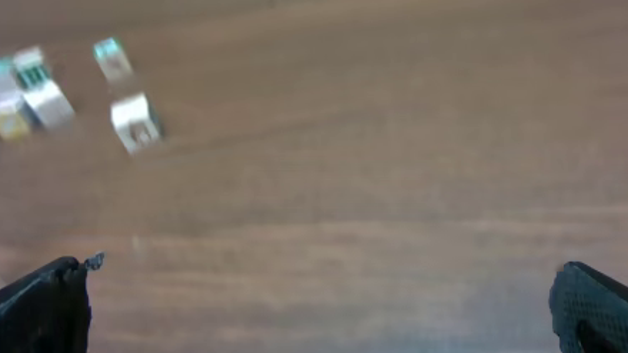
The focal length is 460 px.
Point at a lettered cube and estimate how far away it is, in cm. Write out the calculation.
Position in the image: (112, 59)
Opposite edges: (102, 41), (121, 78)
Size in the image = sqrt((121 - 102)^2 + (78 - 41)^2) = 42 px
Real size: about 4.5 cm
Distance from the camera = focal length * real size / size in the image = 460 * 4.5 / 42 = 49.3 cm
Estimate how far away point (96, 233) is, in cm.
32.8
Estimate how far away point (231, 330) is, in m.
0.247
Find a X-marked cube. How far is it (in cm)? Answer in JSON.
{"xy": [10, 119], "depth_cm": 45.6}
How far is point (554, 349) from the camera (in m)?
0.207
